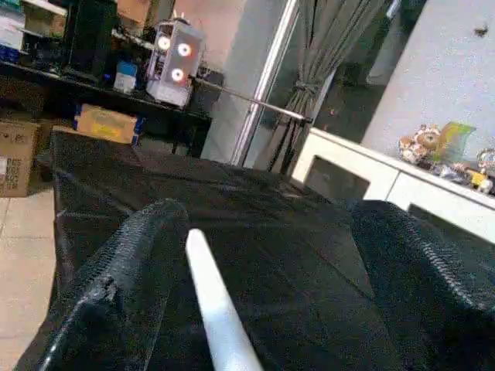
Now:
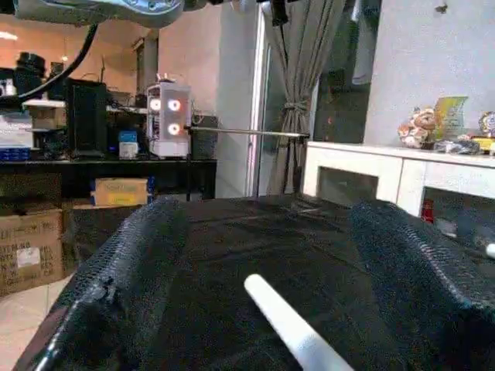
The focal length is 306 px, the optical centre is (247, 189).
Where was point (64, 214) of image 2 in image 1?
[41, 131]
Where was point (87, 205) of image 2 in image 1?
[68, 128]
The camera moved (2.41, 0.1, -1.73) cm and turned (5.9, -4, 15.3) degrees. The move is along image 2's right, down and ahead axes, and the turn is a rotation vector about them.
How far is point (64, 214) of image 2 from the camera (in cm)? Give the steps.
In image 1: (41, 131)
Lens distortion: small
Corrected for the turn = (41, 131) rotated by (-5.9, 4, -15.3) degrees = (68, 215)
Shift in x = 68 - 64 = 4 px, too small to triangulate
Depth by eye ~ 145.1 cm
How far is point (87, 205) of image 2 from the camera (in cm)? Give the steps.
In image 1: (68, 128)
Lens distortion: small
Corrected for the turn = (68, 128) rotated by (-5.9, 4, -15.3) degrees = (91, 206)
Shift in x = 91 - 87 = 4 px, too small to triangulate
Depth by eye ~ 151.2 cm
